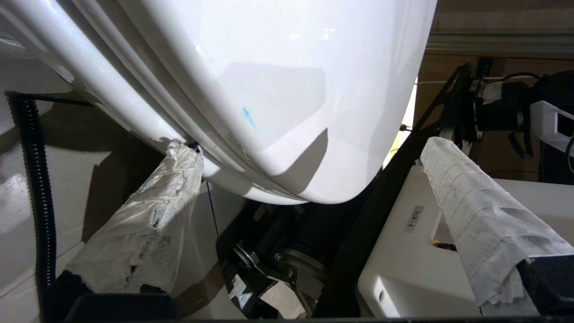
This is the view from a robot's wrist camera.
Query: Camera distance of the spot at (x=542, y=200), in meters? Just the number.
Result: 0.31
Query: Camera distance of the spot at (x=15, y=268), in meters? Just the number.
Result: 0.43
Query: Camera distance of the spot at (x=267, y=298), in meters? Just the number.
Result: 0.66
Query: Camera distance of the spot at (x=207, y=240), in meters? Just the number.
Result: 0.39
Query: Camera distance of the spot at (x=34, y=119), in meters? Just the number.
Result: 0.40
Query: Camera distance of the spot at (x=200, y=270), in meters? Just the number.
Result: 0.39
